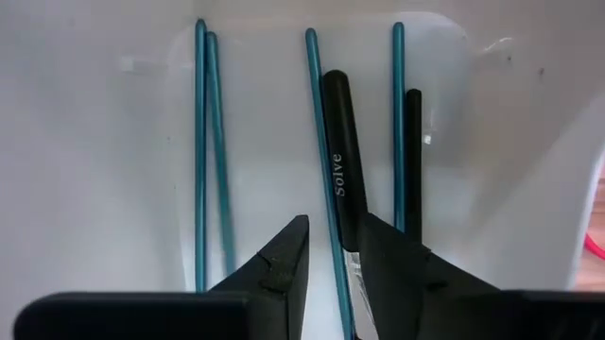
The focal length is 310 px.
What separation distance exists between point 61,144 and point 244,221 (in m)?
0.072

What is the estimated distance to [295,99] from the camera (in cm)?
12.2

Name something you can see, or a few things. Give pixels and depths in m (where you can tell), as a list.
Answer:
- black pen (341, 161): 0.115 m
- white bin (95, 142)

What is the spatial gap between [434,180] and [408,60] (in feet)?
0.156

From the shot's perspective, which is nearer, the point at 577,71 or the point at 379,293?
the point at 379,293

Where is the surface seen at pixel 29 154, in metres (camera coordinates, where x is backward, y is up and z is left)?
(-0.089, 0.005, 0.081)

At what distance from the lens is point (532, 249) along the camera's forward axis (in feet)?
0.402

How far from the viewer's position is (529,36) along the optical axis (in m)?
0.107

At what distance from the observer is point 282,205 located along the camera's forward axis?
13.4cm

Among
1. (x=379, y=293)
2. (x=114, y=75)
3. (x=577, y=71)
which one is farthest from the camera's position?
(x=114, y=75)

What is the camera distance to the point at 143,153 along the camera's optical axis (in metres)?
0.135

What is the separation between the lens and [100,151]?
0.419 ft

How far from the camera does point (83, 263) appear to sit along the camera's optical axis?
0.143 m

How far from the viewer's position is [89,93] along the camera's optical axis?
0.122 m

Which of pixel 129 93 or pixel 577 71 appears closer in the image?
pixel 577 71

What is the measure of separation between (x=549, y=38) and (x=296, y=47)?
90mm

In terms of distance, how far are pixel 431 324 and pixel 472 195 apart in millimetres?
81

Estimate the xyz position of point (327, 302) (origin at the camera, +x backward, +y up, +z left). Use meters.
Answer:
(-0.142, -0.060, -0.010)
